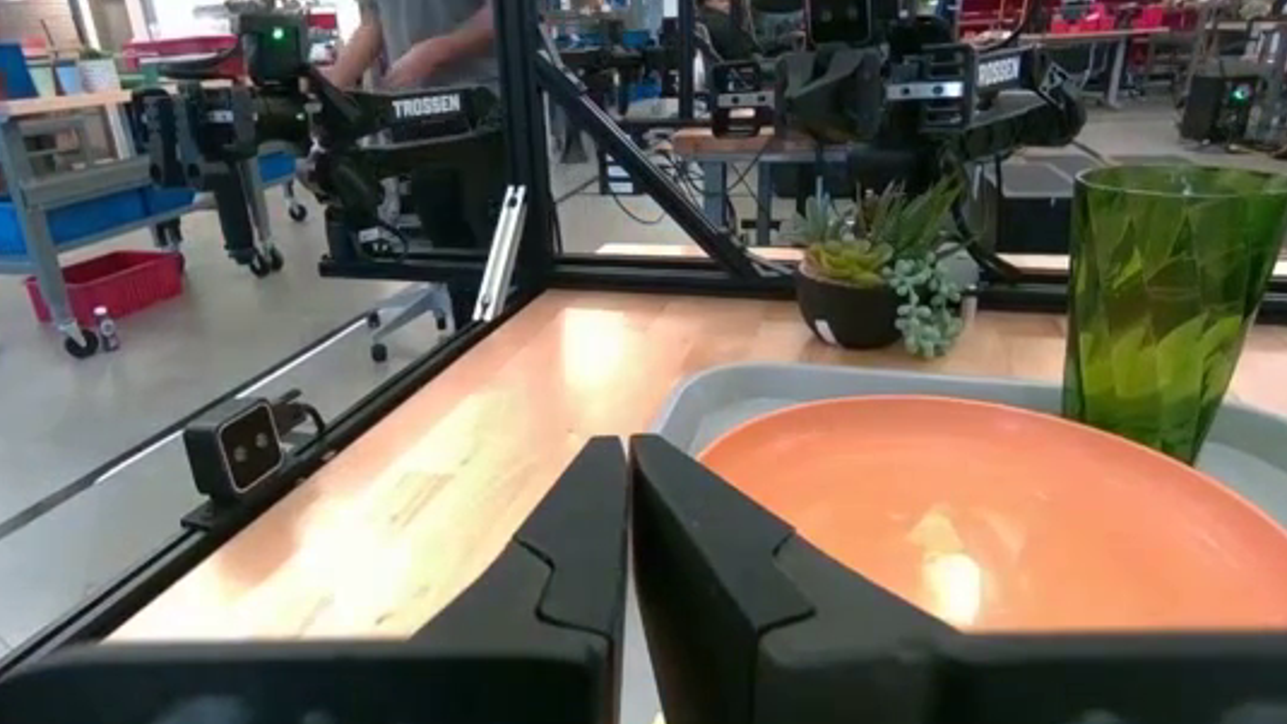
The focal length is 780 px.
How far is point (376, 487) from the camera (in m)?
0.481
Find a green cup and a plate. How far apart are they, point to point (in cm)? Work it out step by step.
Green cup: pixel (1177, 224), depth ≈ 36.3 cm
Plate: pixel (1006, 513), depth ≈ 38.3 cm
Difference in the image plane ≈ 15.6 cm
Depth difference = 38.3 − 36.3 = 2.0 cm
Straight-line distance = √(difference in the image plane² + depth difference²) = √(15.6² + 2.0²) = 15.7 cm
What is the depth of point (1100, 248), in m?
0.392
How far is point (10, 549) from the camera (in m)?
1.963
